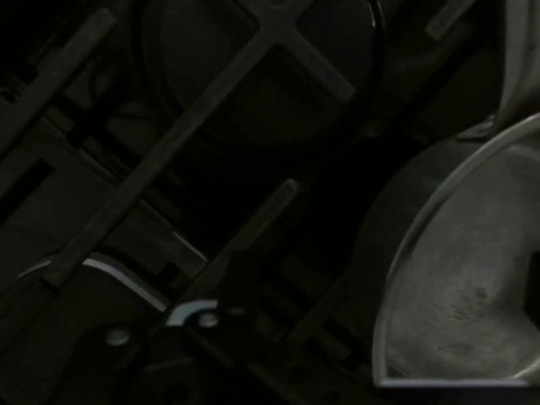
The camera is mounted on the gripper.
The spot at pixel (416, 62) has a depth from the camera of 10 inches.
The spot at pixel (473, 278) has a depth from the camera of 9 inches.
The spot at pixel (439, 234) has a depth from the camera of 9 inches.
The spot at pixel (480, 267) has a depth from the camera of 9 inches.
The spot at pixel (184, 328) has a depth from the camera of 4 inches.
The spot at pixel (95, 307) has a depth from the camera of 10 inches.
